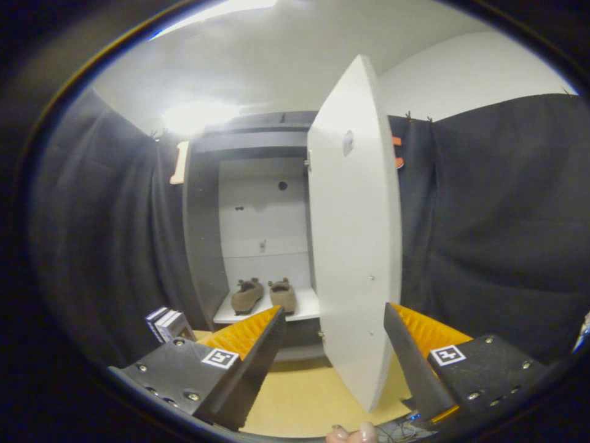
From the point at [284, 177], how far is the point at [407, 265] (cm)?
~78.9 cm

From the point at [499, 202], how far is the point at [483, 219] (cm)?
~13.1 cm

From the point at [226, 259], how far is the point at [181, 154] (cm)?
~73.5 cm

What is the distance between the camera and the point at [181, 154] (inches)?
It's about 37.7 in away.

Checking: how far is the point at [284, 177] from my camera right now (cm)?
Approximately 80.0 cm.

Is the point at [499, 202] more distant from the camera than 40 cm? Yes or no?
yes

